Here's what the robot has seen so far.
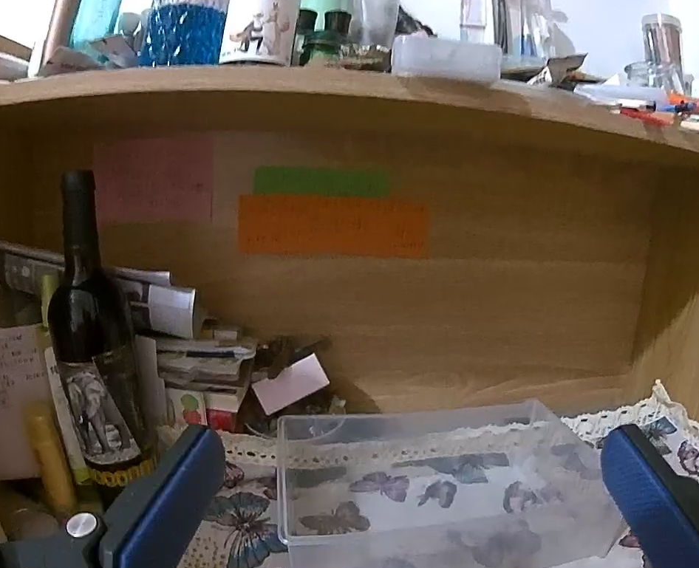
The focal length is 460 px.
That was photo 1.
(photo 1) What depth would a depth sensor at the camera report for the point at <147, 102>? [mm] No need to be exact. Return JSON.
{"result_mm": 270}
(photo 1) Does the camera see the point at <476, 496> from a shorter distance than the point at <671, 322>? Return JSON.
{"result": true}
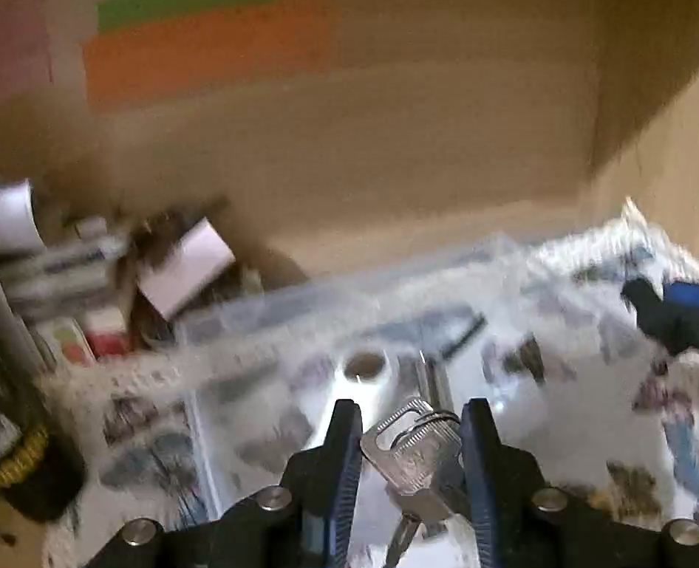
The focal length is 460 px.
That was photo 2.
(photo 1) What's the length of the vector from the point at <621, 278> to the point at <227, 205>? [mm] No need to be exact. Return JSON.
{"result_mm": 497}
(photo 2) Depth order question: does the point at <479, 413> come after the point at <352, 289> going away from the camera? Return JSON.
{"result": false}
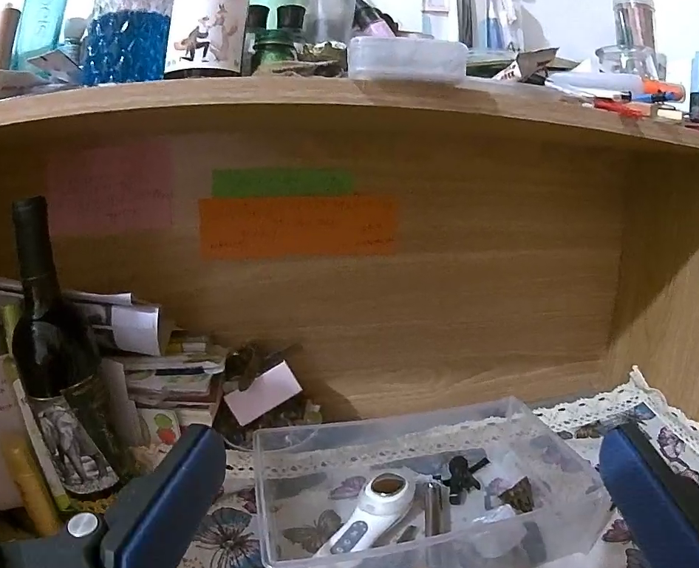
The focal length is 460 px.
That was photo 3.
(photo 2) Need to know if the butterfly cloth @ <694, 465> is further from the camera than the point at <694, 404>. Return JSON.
{"result": false}
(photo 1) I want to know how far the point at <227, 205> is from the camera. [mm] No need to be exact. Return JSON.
{"result_mm": 465}
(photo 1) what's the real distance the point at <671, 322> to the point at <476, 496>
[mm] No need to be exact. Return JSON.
{"result_mm": 341}
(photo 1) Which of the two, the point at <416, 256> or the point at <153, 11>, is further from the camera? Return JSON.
{"result": "point at <416, 256>"}
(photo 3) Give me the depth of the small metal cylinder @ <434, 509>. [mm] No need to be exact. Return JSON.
{"result_mm": 365}
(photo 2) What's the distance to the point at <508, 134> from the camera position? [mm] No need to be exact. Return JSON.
{"result_mm": 439}
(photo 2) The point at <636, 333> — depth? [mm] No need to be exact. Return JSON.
{"result_mm": 339}
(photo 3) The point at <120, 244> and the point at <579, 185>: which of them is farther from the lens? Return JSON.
{"result": "point at <579, 185>"}
